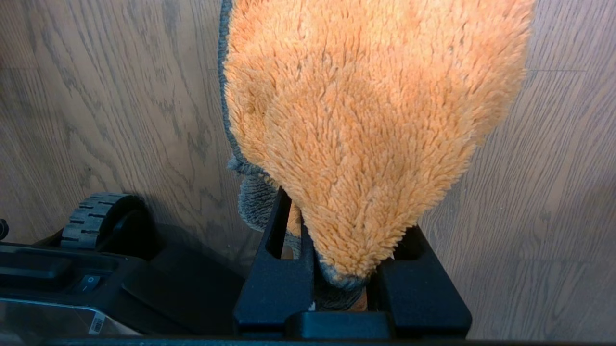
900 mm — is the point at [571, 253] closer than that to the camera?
yes

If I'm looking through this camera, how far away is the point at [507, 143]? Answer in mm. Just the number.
418

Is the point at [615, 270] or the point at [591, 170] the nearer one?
point at [591, 170]

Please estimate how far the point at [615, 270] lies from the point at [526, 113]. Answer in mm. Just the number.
346

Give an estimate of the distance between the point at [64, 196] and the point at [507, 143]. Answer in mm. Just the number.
710

